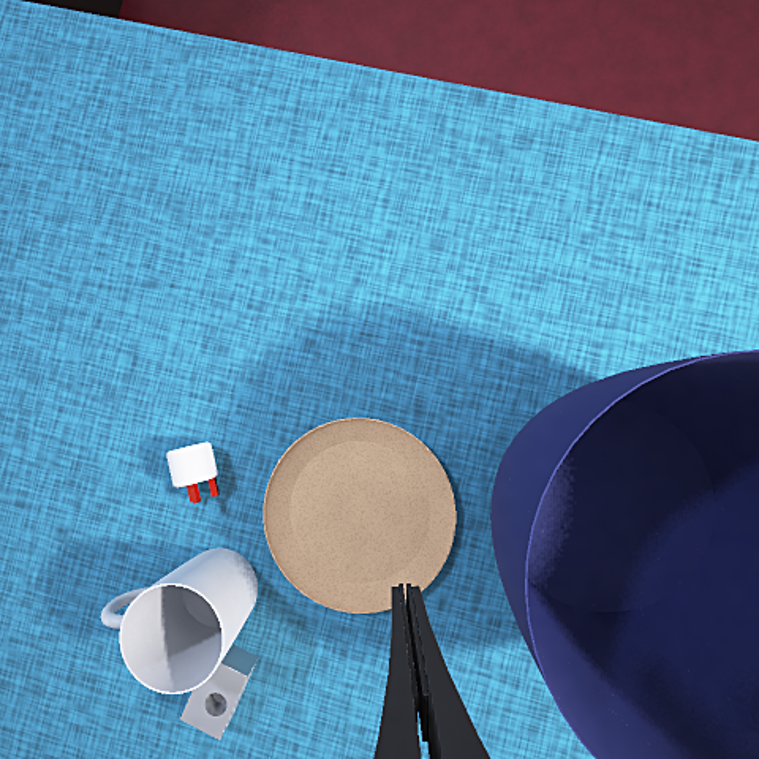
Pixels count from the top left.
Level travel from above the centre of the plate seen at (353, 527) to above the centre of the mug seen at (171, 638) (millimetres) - 157 mm
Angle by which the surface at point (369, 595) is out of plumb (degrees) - 66 degrees
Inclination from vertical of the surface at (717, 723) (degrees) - 4 degrees
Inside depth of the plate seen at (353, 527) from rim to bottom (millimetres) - 12 mm
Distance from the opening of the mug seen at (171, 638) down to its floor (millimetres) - 91 mm
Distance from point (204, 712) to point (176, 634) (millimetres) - 73 mm
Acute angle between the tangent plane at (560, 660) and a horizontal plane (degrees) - 84 degrees
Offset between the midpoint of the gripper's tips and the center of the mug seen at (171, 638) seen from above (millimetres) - 220 mm
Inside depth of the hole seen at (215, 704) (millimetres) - 17 mm
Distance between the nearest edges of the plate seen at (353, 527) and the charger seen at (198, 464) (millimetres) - 46 mm
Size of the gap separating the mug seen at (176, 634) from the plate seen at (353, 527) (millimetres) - 28 mm
